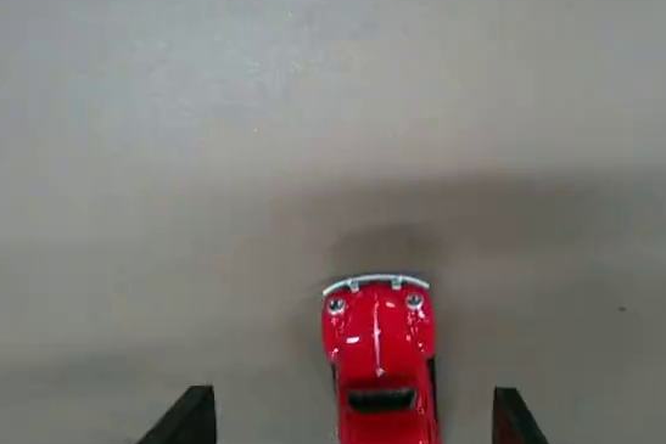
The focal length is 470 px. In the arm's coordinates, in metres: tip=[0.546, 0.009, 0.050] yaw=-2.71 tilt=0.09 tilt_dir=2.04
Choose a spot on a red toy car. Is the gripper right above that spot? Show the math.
Red toy car: pixel (380, 393)
Going straight down, the gripper lands at: (360, 362)
Error right in the image: about 0.007 m
Error up in the image: about -0.010 m
Image right, in the arm's axes = (cos(yaw), sin(yaw)) = (cos(-2.71), sin(-2.71)) = (-0.908, -0.418)
Image up, in the arm's axes = (-sin(yaw), cos(yaw)) = (0.418, -0.908)
Move = error right * image right + error up * image up = 0.007 * (-0.908, -0.418) + (-0.010) * (0.418, -0.908) = (-0.011, 0.006) m
Goal = tip + move = (0.546, 0.009) + (-0.011, 0.006) = (0.535, 0.015) m
Distance to move = sqrt((-0.011)^2 + 0.006^2) = 0.013 m
Lined up (within 0.02 m)? 0.013 < 0.02, so yes
